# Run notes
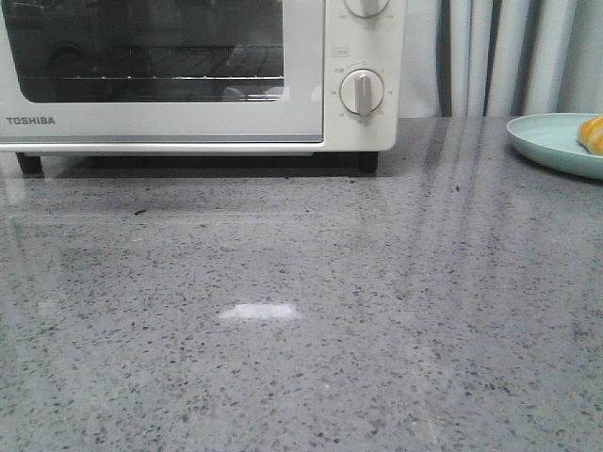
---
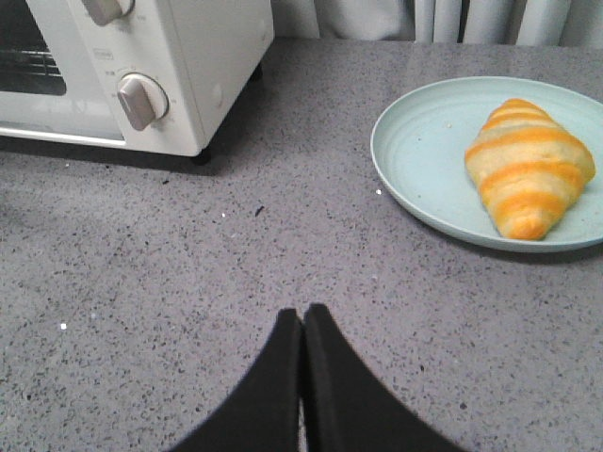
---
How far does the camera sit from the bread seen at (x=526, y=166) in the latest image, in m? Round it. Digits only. 0.30
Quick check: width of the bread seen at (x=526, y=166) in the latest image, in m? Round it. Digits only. 0.08
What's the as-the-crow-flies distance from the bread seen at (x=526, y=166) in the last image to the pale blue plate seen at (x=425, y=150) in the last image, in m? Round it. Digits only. 0.09
